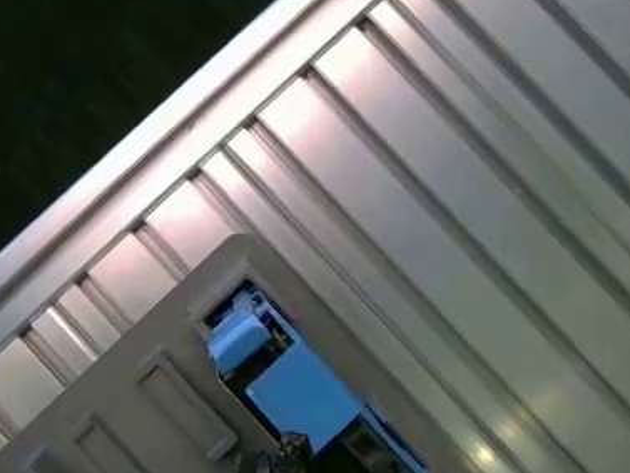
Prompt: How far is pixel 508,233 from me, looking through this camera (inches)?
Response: 14.1 in.

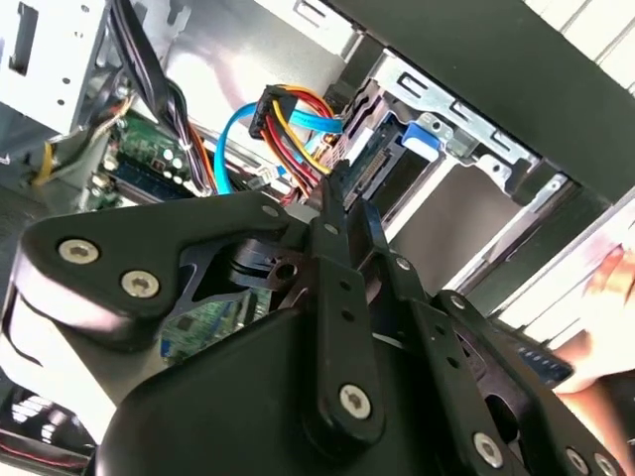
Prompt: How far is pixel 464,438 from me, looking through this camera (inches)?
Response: 2.6 in.

